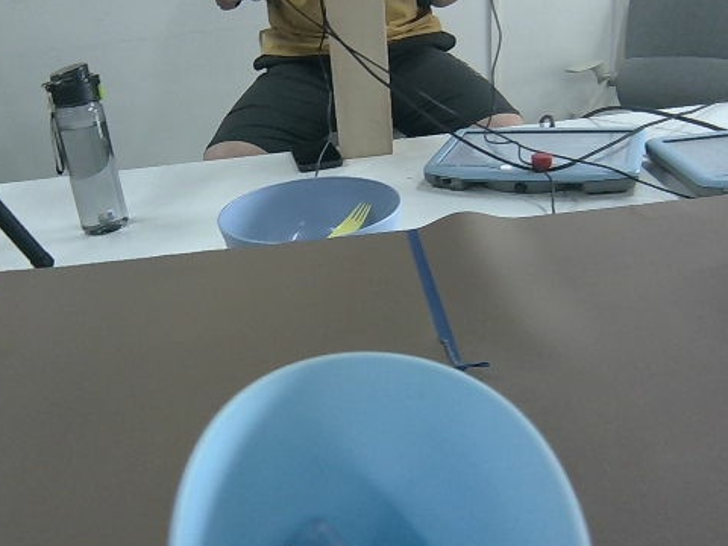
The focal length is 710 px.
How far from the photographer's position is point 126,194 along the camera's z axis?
115.1 cm

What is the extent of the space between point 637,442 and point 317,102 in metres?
1.150

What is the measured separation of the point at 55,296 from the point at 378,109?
28.89 inches

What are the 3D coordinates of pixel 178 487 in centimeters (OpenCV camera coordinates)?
(-9.8, 11.3, 36.9)

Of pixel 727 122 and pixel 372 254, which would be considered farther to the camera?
pixel 727 122

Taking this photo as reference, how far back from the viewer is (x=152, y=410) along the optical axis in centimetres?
43.3

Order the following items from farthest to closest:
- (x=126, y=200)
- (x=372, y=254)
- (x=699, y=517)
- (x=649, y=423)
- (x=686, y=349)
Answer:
(x=126, y=200), (x=372, y=254), (x=686, y=349), (x=649, y=423), (x=699, y=517)

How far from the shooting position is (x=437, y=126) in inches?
55.49

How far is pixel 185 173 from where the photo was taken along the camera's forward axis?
123.8cm

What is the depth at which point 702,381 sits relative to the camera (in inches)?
16.37

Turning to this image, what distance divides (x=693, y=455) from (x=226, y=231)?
487 mm

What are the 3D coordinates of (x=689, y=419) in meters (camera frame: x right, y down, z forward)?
(0.172, 0.077, 0.387)

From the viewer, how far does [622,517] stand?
330 mm

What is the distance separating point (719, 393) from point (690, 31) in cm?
217.0

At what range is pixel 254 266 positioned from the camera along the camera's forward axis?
0.613 m

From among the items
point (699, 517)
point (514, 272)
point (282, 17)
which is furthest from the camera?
point (282, 17)

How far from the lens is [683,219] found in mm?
621

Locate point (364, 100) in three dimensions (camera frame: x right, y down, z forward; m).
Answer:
(0.001, -0.291, 1.189)

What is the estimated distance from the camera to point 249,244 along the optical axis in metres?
0.678

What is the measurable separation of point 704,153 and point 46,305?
86.1 cm

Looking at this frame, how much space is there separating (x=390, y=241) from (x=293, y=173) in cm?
58.5

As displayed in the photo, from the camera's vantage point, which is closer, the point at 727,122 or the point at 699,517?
the point at 699,517

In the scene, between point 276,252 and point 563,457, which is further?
point 276,252
